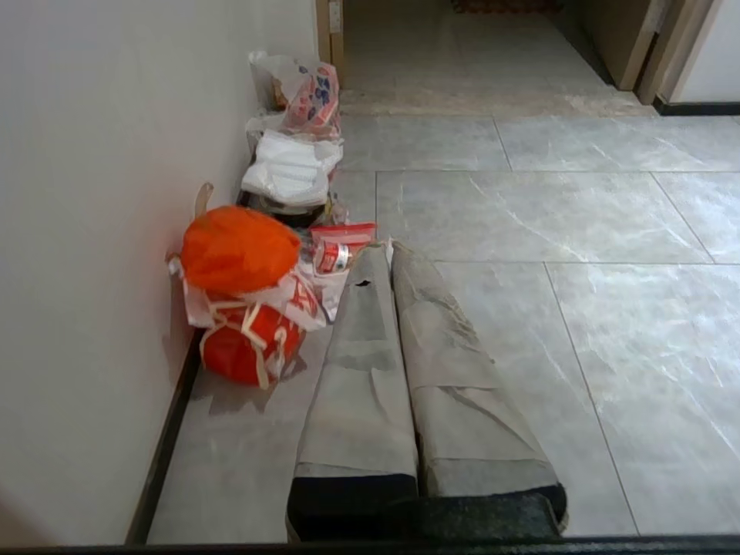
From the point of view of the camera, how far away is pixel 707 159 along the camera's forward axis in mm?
1579

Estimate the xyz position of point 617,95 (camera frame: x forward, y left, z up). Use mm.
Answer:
(1913, -919, 679)

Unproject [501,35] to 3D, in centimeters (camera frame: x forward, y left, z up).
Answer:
(241.2, -61.8, 114.8)

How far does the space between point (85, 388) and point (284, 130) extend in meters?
1.051

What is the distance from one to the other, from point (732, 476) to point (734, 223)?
76.5 centimetres

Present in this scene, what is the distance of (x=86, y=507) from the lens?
0.614 metres

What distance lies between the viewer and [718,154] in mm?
1602

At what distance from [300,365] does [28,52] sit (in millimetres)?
680

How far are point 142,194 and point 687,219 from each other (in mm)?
1331

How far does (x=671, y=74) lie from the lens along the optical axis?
1.733m

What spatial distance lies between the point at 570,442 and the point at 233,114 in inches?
42.14

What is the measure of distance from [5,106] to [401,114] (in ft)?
4.853

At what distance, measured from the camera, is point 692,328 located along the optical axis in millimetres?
1081

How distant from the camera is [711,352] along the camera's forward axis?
3.391 feet

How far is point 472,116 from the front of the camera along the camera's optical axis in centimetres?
177.8

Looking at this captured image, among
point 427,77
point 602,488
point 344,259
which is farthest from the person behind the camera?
point 427,77

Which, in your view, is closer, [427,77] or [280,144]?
[280,144]

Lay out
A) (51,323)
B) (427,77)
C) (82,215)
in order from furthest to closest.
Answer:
1. (427,77)
2. (82,215)
3. (51,323)

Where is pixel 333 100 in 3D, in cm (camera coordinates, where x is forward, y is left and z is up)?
(155.0, 11.6, 54.7)

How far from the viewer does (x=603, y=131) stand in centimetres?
171.2

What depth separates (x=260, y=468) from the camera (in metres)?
0.838

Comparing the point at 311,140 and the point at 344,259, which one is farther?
the point at 311,140

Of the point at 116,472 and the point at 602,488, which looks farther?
the point at 602,488
